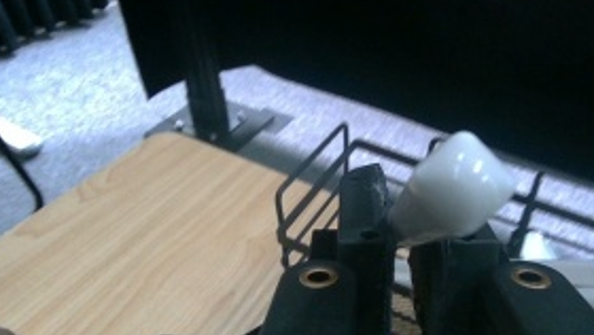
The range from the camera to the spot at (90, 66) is 193.3 cm.
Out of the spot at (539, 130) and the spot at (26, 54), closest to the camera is the spot at (539, 130).
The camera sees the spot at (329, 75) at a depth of 138.7 cm.
